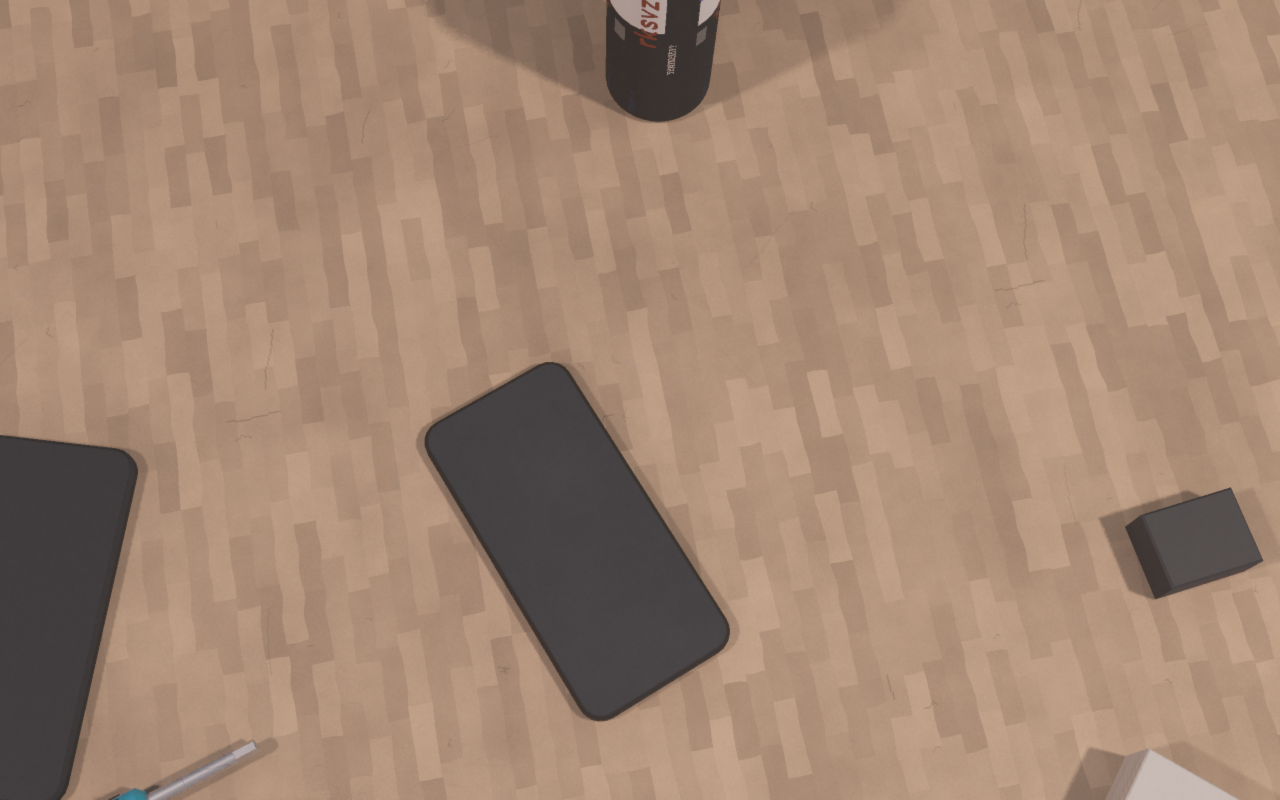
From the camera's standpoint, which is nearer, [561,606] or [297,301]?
[561,606]

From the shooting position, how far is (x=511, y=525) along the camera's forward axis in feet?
2.331

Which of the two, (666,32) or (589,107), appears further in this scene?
(589,107)

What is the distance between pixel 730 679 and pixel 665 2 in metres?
0.300

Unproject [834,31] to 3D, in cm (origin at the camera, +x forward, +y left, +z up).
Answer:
(80.7, -10.0, 19.0)

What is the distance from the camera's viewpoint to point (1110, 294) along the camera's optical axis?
76.4 cm

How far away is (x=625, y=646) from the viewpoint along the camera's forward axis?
2.277 feet

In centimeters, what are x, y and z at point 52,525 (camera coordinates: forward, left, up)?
(70.5, 26.5, -5.7)

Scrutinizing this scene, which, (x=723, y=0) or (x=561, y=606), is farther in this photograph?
(x=723, y=0)

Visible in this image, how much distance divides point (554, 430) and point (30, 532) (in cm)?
24.0

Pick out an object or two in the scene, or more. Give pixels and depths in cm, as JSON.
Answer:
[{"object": "phone", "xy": [577, 541], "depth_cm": 70.9}]

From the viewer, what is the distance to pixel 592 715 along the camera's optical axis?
68.5cm

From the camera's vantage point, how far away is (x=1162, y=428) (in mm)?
743

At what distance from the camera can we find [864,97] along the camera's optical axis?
0.795 metres

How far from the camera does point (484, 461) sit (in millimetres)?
720

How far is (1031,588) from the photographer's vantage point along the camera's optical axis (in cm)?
71.6

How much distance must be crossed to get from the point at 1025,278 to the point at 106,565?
0.453 m

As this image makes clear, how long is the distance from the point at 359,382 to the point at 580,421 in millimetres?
107
